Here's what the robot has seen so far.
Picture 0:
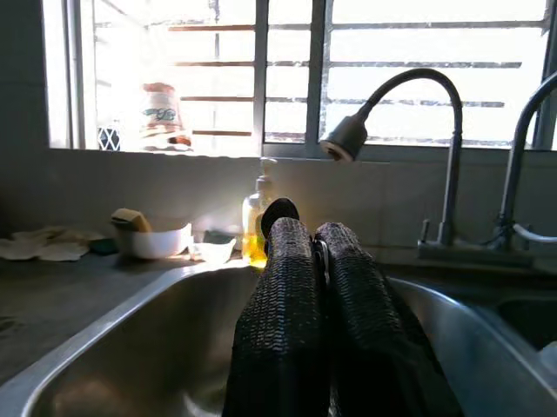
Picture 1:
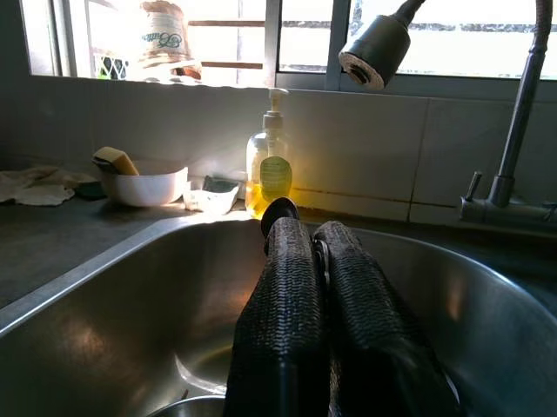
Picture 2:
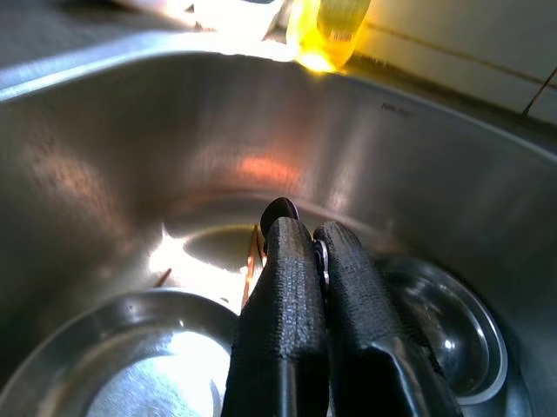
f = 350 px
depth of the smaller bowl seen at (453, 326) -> Around 37.8 cm
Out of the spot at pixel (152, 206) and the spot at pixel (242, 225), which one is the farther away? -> The spot at pixel (242, 225)
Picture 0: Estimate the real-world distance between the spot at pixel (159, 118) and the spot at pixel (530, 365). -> Around 95.0 cm
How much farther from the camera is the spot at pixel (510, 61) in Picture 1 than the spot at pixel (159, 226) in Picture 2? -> 16.4 cm
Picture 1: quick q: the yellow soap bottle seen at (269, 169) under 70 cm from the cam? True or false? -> True
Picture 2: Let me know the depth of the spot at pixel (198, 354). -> Around 30.0 cm
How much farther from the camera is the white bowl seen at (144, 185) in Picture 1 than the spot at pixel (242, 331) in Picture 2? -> 46.7 cm
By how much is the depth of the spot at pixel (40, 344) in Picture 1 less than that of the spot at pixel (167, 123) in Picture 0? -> 70.4 cm
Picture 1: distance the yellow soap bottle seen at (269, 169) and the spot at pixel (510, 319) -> Around 34.9 cm
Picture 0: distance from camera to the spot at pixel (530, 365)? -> Around 36.6 cm
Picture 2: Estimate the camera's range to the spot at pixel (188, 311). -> Around 31.2 cm
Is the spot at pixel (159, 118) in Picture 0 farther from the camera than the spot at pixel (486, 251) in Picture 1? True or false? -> True
